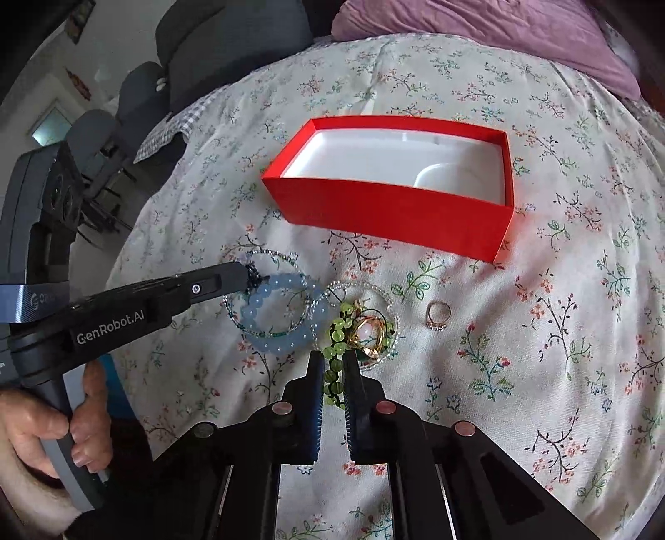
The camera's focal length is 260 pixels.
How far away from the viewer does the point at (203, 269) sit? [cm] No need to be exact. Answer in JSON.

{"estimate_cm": 14}

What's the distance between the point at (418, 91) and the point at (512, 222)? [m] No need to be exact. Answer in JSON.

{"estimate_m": 0.24}

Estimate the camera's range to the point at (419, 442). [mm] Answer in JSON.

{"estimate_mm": 58}

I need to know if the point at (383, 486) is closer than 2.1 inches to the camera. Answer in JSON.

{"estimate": false}

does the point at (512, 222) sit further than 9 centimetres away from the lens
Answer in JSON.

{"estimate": true}

